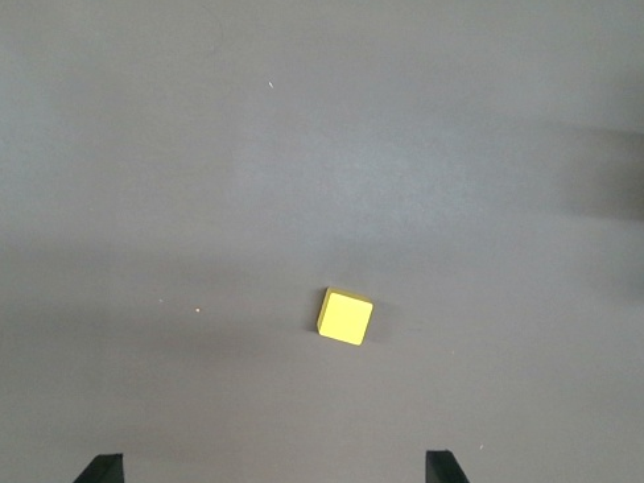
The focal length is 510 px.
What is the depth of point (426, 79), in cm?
58.1
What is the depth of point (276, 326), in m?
0.614
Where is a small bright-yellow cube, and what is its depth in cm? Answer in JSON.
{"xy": [346, 312], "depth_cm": 56.9}
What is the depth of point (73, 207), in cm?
59.1
